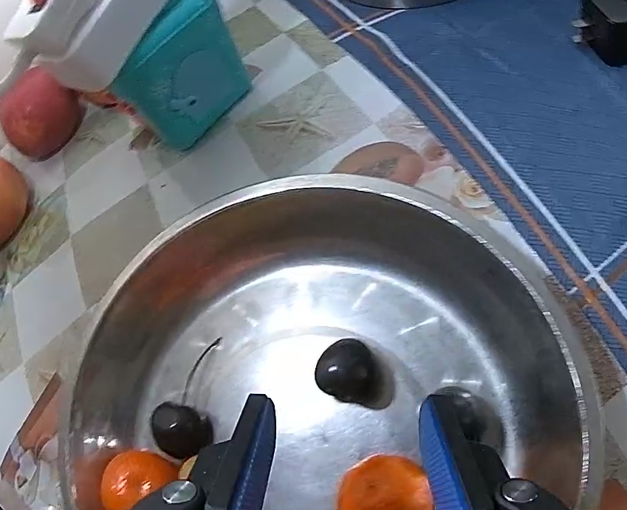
Query: In this picture, how far from the camera is the surface at (354,315)?
A: 135 millimetres
B: 202 millimetres
C: 90 millimetres
Result: B
Query: The surface at (312,330) — depth?
A: 205 millimetres
B: 333 millimetres
C: 538 millimetres
D: 127 millimetres
Result: A
Query: How much further from the camera does the surface at (391,39) appear to be than the surface at (408,315)?
A: 79 millimetres
B: 53 millimetres
Result: A
Query: In this picture, how far from the camera is the surface at (561,171)?
A: 402 millimetres
B: 795 millimetres
C: 203 millimetres
D: 103 millimetres
Result: C
Query: How far from the camera would you say the bowl at (501,256) is?
A: 161 millimetres
B: 234 millimetres
C: 111 millimetres
Result: A
Query: Next, the distance between the surface at (354,315) and the bowl at (501,256).
A: 72 millimetres
B: 102 millimetres
Result: A
